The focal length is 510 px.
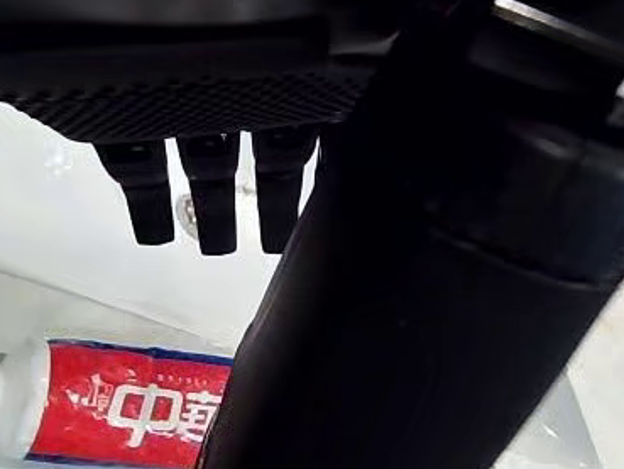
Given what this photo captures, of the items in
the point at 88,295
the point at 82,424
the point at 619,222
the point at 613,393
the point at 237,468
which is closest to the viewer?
the point at 619,222

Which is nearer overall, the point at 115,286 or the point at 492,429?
the point at 492,429

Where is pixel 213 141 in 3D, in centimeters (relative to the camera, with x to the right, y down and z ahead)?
(-2.2, -2.1, 11.4)

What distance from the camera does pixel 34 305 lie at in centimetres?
22.3

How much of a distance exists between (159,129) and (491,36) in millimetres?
50

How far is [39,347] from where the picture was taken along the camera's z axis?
0.180 meters

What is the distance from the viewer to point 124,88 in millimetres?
64

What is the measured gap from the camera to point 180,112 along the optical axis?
7.3 centimetres

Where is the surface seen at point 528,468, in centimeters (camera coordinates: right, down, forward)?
(14.4, 15.7, 35.4)

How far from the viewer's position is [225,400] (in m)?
0.069

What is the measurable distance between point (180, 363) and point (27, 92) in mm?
153

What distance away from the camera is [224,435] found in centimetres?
6.9

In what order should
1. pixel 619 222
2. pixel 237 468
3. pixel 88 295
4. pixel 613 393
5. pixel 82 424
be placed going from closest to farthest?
pixel 619 222 → pixel 237 468 → pixel 82 424 → pixel 88 295 → pixel 613 393

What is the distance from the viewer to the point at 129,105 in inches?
2.78

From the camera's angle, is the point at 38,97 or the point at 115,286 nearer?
the point at 38,97

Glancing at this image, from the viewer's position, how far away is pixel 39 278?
241mm

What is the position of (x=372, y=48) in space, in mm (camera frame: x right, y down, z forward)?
(6, -20, 59)

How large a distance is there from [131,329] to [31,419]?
88mm

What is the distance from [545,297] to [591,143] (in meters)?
0.014

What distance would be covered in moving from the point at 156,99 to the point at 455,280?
4.6 centimetres

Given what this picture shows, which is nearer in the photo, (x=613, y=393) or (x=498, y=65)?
(x=498, y=65)

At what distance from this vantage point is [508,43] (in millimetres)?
48

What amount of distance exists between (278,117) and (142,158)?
0.052 m
